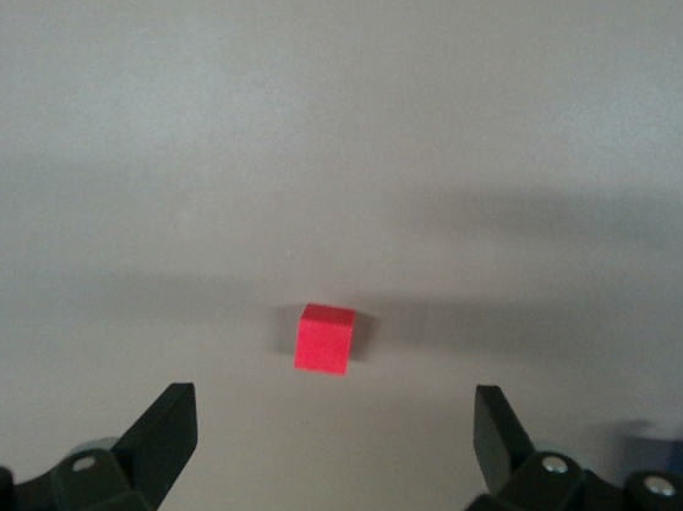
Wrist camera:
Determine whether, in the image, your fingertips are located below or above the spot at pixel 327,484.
above
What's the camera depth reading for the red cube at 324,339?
12.4 inches
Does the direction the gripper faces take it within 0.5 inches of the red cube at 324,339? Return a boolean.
false
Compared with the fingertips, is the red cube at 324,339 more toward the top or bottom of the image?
top
